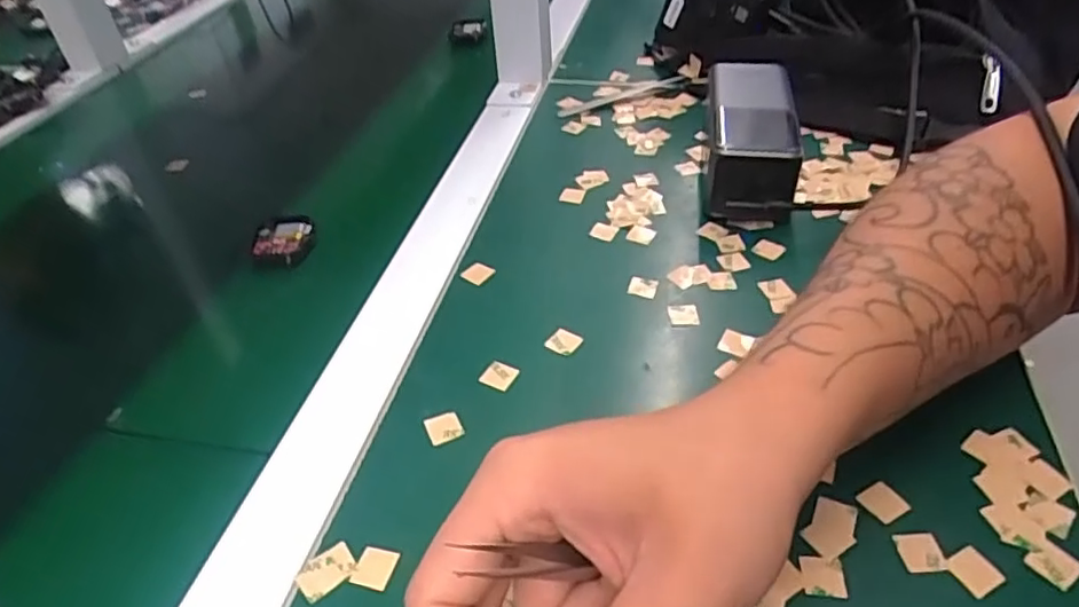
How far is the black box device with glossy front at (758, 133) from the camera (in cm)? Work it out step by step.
Opposite edges: (757, 63), (747, 221)
Real span ≈ 10.5 cm
Span in the image = √((757 − 747)² + (221 − 63)²) = 158 px
Focal length ≈ 700 px
Depth = focal length × real span ÷ span in the image = 700 × 10.5 ÷ 158 = 46.5 cm
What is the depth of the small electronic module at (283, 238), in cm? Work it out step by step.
Opposite edges: (252, 240), (315, 240)
Real span ≈ 4.0 cm
Span in the image = 315 − 252 = 63 px
Depth = focal length × real span ÷ span in the image = 700 × 4.0 ÷ 63 = 44.4 cm
